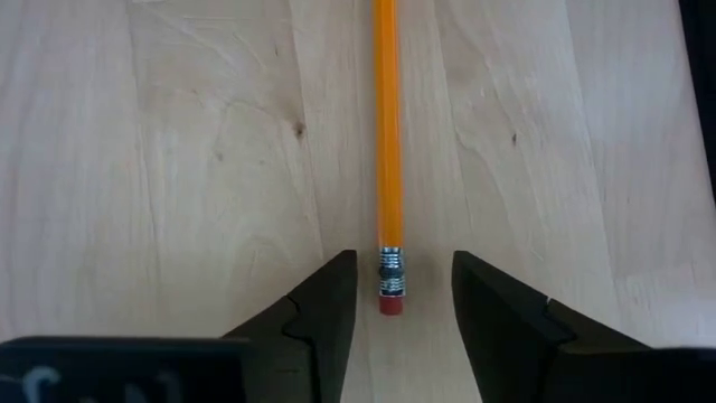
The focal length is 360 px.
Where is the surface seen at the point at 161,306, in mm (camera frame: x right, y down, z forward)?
(-57, 29, 102)

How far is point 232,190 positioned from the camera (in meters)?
0.106

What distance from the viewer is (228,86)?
107mm

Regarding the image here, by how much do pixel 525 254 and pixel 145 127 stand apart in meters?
0.122

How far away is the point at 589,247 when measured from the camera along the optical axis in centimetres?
12.0

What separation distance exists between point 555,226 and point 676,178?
5.0cm

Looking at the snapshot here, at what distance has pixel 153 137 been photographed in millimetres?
103

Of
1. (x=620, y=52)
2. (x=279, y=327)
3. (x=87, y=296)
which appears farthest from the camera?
(x=620, y=52)

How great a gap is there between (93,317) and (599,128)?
167 mm

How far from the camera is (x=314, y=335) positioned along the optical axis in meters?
0.060

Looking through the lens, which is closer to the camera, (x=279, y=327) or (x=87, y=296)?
(x=279, y=327)

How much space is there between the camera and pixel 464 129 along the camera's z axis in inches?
4.56

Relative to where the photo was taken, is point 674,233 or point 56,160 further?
point 674,233

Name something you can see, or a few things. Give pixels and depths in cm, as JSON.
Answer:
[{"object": "pencil", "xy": [387, 146], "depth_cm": 11.0}]

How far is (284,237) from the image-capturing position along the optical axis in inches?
4.23

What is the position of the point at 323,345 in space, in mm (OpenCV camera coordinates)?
(-7, 25, 65)

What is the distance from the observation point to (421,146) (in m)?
0.114

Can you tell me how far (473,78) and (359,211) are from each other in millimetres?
57
